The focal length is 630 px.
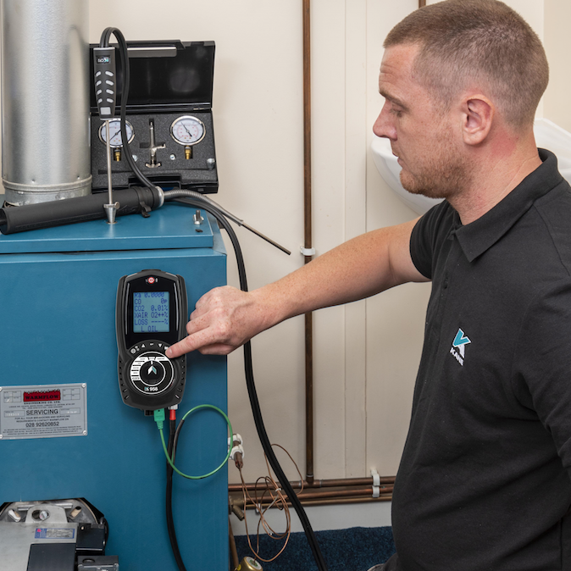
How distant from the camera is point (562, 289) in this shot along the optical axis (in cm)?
73

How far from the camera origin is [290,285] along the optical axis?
43.9 inches

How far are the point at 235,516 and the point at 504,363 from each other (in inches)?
51.3

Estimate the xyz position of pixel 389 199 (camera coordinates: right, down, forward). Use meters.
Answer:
(0.29, -0.24, 1.78)

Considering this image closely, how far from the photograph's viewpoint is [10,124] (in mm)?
1129

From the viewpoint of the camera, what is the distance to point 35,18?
1.10 meters

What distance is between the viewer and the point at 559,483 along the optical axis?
0.84 m

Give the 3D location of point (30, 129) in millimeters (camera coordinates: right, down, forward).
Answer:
(-448, -275, 1116)

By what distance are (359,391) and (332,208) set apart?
55 cm

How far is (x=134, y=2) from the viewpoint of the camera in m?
1.60

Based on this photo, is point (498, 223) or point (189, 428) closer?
point (498, 223)

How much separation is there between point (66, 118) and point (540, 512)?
99 cm

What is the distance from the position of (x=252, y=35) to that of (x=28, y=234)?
94 cm

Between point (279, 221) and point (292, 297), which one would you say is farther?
point (279, 221)

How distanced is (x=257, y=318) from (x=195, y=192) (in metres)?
0.33

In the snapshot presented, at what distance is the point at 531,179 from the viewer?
83cm

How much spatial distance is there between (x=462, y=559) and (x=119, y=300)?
0.62m

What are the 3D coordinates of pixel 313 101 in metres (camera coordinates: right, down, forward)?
(0.07, -0.50, 1.70)

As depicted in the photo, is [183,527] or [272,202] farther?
[272,202]

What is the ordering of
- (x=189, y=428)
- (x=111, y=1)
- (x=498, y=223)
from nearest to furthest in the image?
(x=498, y=223) → (x=189, y=428) → (x=111, y=1)

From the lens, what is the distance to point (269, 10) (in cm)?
165

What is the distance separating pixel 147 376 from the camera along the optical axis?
94cm

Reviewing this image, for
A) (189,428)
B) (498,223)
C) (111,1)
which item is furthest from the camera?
(111,1)
